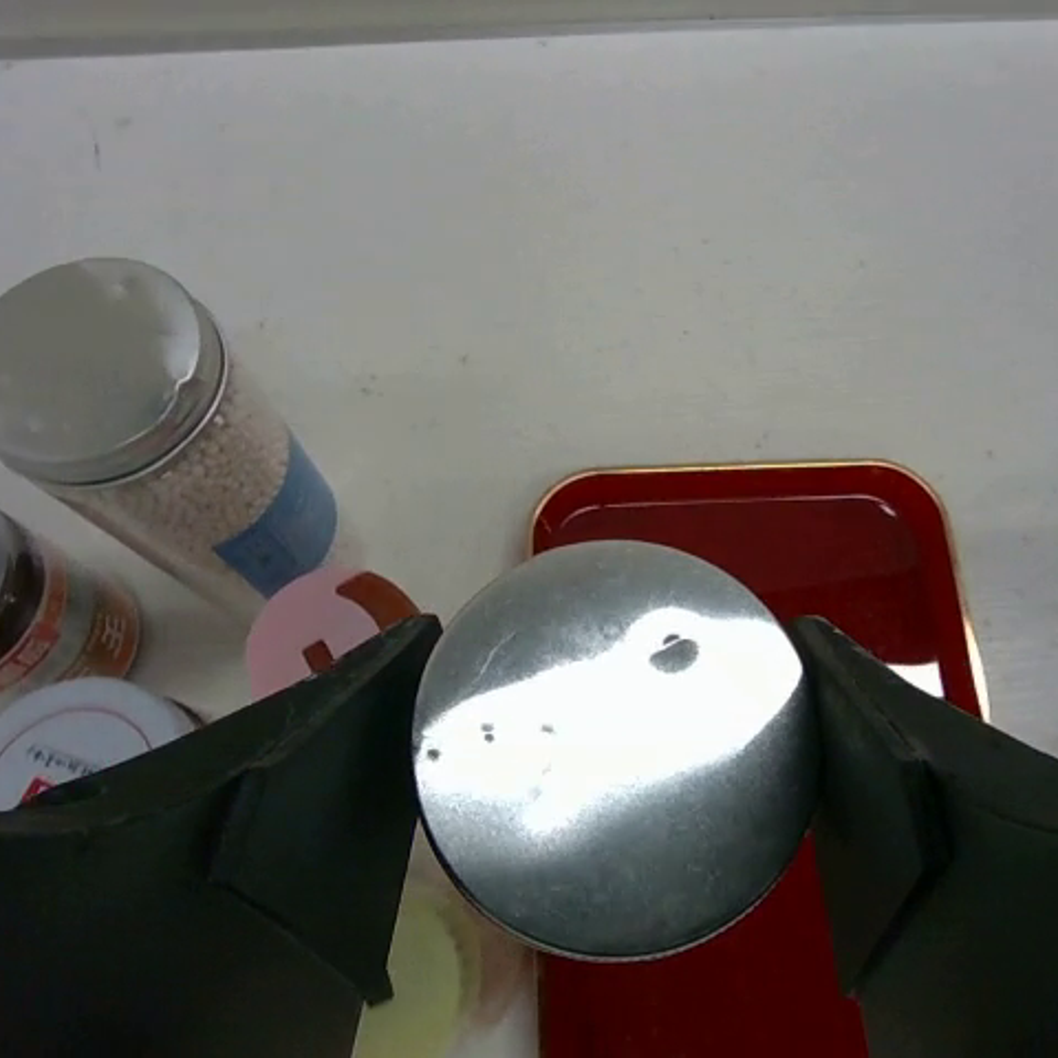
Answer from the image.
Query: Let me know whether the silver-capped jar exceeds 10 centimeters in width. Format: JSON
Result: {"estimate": false}
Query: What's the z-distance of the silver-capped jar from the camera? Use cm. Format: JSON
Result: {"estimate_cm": 12.0}
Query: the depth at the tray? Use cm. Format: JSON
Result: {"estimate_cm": 35.1}
